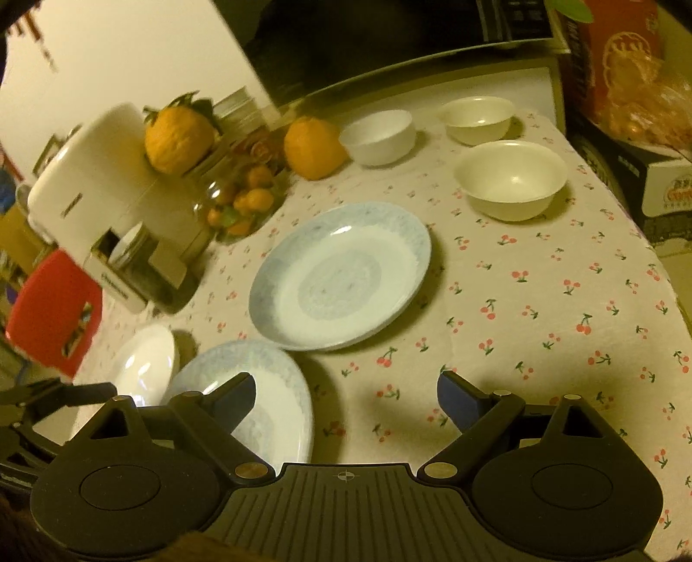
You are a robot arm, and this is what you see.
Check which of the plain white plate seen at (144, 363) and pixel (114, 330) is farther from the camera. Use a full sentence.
Seen from the camera, of the plain white plate seen at (144, 363) and pixel (114, 330) the further one is pixel (114, 330).

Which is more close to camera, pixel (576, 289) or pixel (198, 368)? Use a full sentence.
Comparing pixel (576, 289) with pixel (198, 368), the nearer to the camera is pixel (576, 289).

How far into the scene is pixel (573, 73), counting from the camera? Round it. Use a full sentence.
Relative to the camera, pixel (573, 73) sits at a depth of 43 cm.

